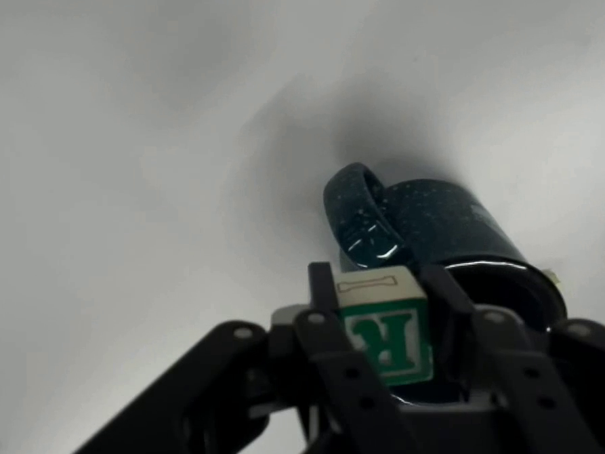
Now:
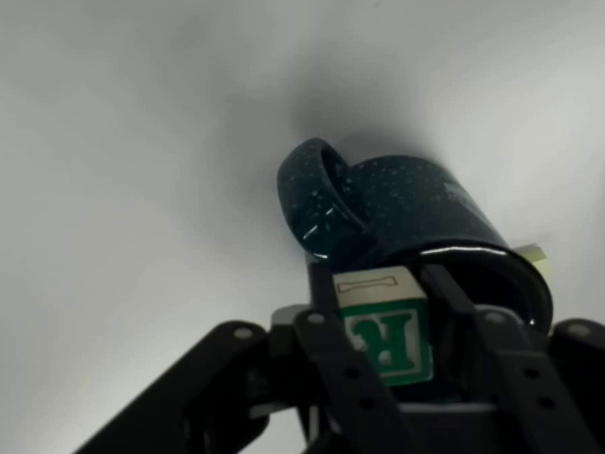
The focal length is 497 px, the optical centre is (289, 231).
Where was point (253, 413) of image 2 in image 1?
on the gripper
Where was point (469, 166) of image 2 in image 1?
[490, 193]
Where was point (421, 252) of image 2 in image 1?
[452, 265]
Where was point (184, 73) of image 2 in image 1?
[243, 105]
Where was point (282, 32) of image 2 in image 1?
[330, 72]
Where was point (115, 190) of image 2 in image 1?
[173, 205]
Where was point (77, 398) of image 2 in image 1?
[119, 397]
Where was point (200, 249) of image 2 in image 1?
[244, 260]
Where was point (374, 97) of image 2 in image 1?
[408, 130]
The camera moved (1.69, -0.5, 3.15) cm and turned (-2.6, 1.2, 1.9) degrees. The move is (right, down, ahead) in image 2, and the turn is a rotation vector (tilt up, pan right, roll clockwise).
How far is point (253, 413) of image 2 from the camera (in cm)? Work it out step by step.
In image 1: it moves with the camera, so can't triangulate
Estimated depth ≈ 11.9 cm
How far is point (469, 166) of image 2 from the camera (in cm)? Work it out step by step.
In image 1: (490, 193)
Lens distortion: small
With the camera's turn undone = (490, 193) rotated by (2.6, -1.2, -1.9) degrees = (477, 164)
Disparity in x = 477 − 469 = 8 px, too small to triangulate
Estimated depth ≈ 27.5 cm
